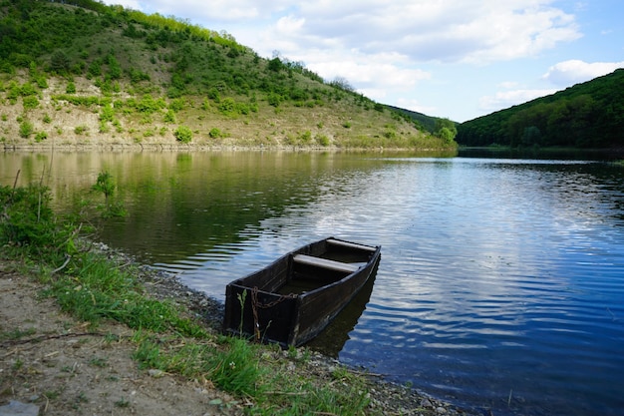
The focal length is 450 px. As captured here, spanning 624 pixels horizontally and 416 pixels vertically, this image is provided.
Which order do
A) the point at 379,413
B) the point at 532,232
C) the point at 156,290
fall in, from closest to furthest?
the point at 379,413, the point at 156,290, the point at 532,232

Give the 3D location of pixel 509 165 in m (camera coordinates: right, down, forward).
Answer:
(30.38, -6.58, 68.44)

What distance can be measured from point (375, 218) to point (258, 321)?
15.4 m

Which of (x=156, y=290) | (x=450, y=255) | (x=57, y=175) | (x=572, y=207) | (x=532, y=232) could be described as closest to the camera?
(x=156, y=290)

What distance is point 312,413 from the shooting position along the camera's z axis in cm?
577

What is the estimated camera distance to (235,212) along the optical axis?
24.1m

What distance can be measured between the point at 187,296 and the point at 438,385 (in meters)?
6.42

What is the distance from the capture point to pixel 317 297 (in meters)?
9.45

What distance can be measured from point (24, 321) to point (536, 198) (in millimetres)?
32324

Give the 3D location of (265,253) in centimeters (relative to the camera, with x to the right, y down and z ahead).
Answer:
(-170, 169, 1639)

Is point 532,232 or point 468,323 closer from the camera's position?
point 468,323

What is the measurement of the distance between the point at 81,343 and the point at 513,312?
993cm

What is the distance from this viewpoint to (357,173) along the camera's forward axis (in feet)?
164

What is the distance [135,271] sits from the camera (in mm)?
12664

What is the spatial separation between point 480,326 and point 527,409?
3.38 metres

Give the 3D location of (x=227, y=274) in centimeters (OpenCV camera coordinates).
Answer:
(-263, 209, 1393)

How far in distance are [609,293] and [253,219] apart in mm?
15108

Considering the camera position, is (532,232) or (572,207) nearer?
(532,232)

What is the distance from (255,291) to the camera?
898cm

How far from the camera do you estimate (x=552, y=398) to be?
25.1 ft

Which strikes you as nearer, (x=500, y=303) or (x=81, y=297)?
(x=81, y=297)

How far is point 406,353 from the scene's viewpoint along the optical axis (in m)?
9.25

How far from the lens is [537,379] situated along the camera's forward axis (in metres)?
8.29
